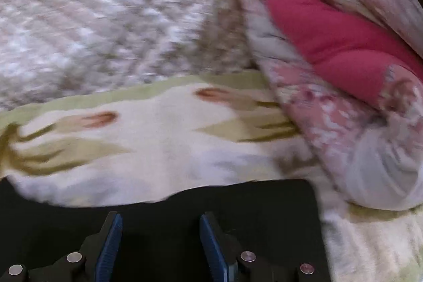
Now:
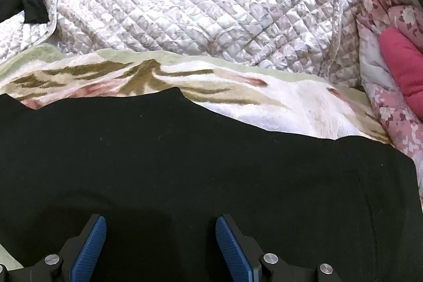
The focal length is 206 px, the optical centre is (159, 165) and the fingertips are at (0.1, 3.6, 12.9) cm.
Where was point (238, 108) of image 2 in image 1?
[64, 177]
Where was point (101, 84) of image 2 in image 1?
out of view
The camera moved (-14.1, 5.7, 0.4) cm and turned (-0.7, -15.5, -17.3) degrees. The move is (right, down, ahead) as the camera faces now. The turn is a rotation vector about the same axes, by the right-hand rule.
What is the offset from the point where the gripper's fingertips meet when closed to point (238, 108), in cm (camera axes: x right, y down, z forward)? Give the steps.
Match in image 1: (64, 177)
Lens distortion: too large to triangulate
Depth ≈ 23.1 cm
Right of the camera ≈ 9.6 cm
Down from the camera ≈ -7.0 cm
Offset = (right, down, depth) - fingertips = (9.6, -7.0, 23.1) - (0.1, 3.6, 12.9) = (9.5, -10.6, 10.2) cm
Between the fingers? no
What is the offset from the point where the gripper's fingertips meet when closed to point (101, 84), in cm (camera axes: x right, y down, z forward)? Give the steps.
Match in image 1: out of view, so can't triangulate
Depth ≈ 30.8 cm
Right of the camera ≈ -9.5 cm
Down from the camera ≈ -13.3 cm
Offset = (right, down, depth) - fingertips = (-9.5, -13.3, 30.8) - (0.1, 3.6, 12.9) = (-9.6, -16.9, 17.9) cm
Between the fingers? no
